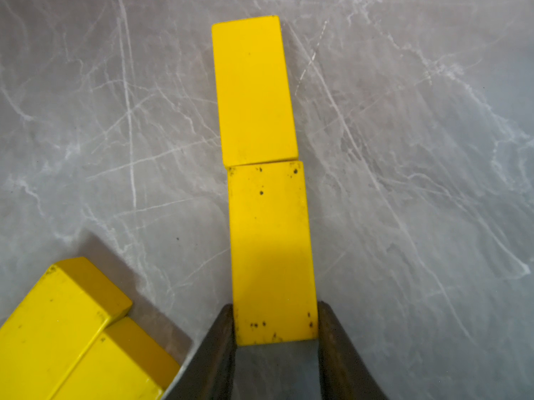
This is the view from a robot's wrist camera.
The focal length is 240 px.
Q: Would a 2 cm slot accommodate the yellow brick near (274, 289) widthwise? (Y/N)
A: N
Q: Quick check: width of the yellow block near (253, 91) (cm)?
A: 3.1
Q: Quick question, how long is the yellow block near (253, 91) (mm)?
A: 62
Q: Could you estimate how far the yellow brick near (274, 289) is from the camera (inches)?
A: 3.5
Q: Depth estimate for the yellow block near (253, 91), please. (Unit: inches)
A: 4.0
